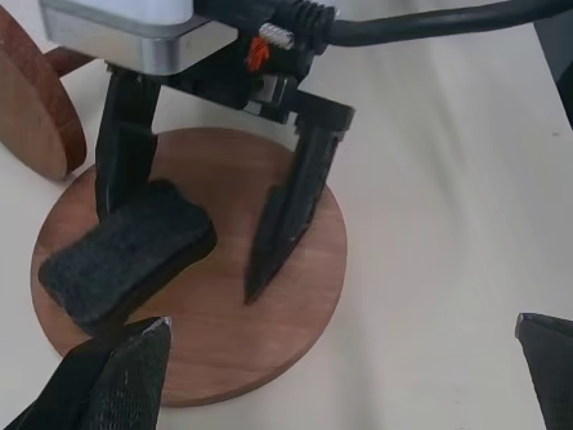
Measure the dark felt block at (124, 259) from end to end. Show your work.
True size ≈ 6.5 cm
Opposite edges: (64, 308), (192, 204)
Size in the image = √((192 − 64)² + (308 − 204)²) = 165 px
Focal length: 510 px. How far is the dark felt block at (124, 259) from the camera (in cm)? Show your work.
Depth = focal length × true size ÷ size in the image = 510 × 6.5 ÷ 165 = 20.1 cm
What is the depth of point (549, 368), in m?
0.09
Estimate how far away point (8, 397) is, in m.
0.21
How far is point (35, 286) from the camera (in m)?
0.22
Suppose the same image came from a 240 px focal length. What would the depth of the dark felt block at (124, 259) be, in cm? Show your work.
Depth = focal length × true size ÷ size in the image = 240 × 6.5 ÷ 165 = 9.5 cm
